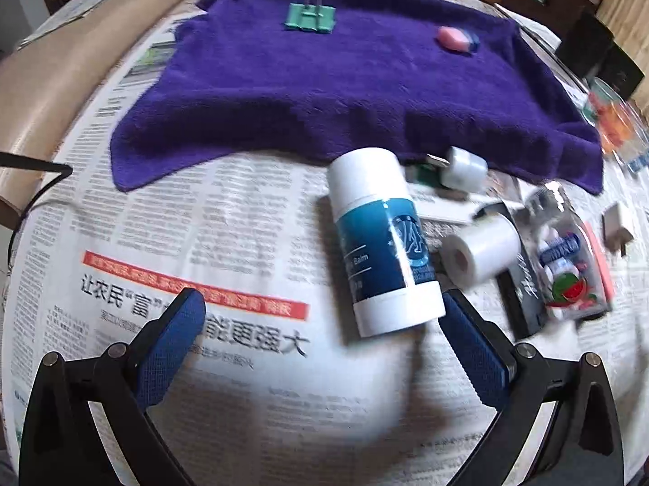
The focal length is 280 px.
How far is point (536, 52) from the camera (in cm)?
27.5
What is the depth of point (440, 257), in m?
0.129
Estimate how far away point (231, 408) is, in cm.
9.3
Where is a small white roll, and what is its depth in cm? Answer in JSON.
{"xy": [480, 252], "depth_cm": 10.3}
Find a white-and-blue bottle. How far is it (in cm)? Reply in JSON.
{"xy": [382, 241], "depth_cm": 9.9}
